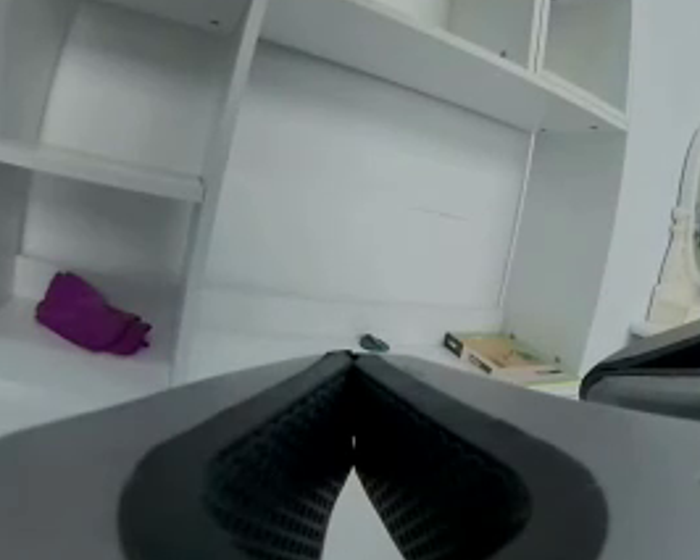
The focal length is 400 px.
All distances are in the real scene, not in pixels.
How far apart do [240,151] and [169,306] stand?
0.28 m

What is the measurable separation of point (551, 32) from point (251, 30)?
0.77 m

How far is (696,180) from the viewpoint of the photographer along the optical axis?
1218 millimetres

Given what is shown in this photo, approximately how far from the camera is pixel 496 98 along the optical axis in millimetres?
626

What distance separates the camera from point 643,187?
1.10 metres

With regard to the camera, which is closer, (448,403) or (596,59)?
(448,403)

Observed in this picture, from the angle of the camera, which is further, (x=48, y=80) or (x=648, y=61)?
(x=648, y=61)

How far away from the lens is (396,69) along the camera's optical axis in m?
0.58

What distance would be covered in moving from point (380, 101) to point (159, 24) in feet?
1.31

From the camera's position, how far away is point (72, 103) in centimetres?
47.8

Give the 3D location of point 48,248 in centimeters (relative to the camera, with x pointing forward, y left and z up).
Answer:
(53.0, 45.8, 2.4)

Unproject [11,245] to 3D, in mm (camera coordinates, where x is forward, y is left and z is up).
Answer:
(473, 480, 20)

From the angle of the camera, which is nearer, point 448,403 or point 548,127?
point 448,403

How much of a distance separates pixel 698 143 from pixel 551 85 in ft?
4.19

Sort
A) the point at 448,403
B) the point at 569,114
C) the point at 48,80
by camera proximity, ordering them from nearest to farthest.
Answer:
the point at 448,403
the point at 48,80
the point at 569,114

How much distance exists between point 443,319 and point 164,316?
53.7 cm

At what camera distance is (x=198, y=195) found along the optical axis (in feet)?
1.24

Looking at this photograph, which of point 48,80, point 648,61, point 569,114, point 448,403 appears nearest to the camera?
point 448,403

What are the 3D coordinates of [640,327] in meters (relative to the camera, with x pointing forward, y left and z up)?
(1.254, -1.007, -0.218)

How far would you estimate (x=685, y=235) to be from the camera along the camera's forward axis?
4.129 ft

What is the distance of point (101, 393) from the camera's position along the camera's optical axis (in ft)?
1.36

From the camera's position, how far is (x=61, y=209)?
0.52 metres

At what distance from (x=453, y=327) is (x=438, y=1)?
681 millimetres
